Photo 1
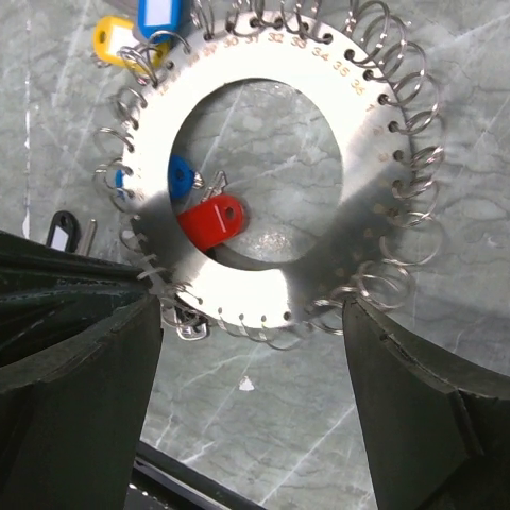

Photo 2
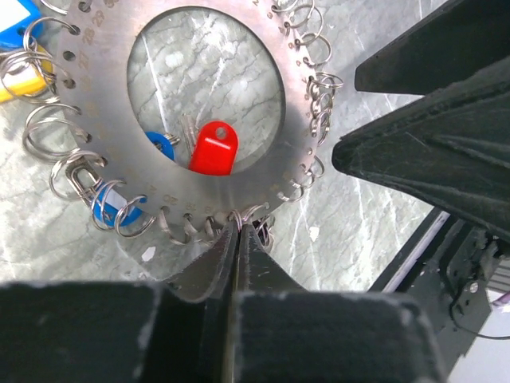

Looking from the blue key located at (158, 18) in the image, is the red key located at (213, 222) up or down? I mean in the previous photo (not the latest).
down
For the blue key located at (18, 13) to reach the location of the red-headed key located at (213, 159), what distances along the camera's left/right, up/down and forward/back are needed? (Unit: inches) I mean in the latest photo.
right: 2.8 inches, down: 2.1 inches and forward: 1.6 inches
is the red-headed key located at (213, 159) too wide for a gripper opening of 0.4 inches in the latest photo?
yes
